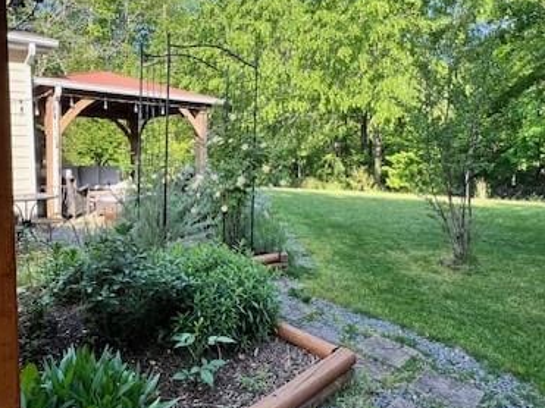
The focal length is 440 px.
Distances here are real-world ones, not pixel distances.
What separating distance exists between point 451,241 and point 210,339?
3627mm

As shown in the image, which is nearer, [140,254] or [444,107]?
[140,254]

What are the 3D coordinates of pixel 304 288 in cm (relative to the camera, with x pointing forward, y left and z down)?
(401, -25, 73)

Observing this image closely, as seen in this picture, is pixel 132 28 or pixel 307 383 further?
pixel 132 28

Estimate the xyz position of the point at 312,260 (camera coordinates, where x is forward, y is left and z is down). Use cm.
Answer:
(500, -40, 60)

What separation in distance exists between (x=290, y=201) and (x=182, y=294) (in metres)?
7.23

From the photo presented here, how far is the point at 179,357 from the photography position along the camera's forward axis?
2.40 meters

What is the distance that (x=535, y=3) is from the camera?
41.0ft

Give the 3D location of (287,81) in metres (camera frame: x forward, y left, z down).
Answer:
(15.22, -0.43, -4.27)

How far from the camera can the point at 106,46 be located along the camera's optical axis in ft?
45.3

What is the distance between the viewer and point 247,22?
48.6ft

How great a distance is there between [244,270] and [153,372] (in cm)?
85

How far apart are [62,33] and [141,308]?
13.3 meters

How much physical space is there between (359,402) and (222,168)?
248 cm

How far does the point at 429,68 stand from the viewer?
16.0 feet

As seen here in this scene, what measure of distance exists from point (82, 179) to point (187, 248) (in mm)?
7707

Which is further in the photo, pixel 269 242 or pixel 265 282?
pixel 269 242

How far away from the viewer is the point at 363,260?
16.9 feet

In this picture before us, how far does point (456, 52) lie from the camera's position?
475cm

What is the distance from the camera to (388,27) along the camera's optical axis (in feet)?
45.1

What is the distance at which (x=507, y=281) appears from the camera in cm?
469

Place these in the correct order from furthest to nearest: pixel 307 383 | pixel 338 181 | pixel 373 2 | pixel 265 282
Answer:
pixel 338 181, pixel 373 2, pixel 265 282, pixel 307 383

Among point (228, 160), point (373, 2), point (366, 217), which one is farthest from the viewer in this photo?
point (373, 2)
